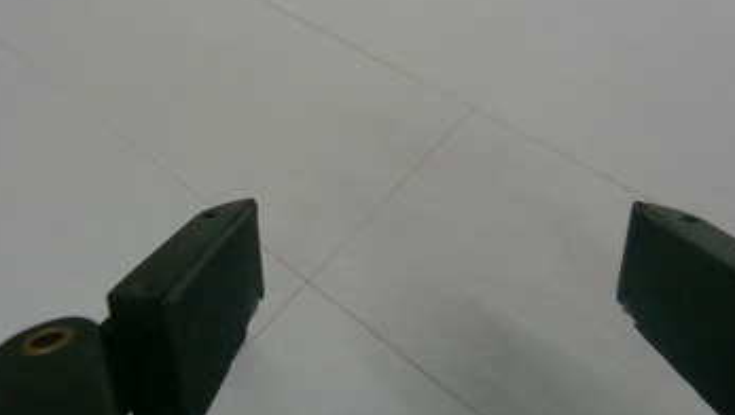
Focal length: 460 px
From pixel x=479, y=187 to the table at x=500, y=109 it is 0.039 metres.
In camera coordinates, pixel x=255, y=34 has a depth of 0.211 metres.
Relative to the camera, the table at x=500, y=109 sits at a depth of 0.176 metres.
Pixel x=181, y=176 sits 0.168 metres from the camera.
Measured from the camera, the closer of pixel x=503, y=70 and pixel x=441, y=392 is pixel x=441, y=392.
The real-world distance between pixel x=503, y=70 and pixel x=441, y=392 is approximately 0.130 metres.
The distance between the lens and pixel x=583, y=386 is 0.119 metres.
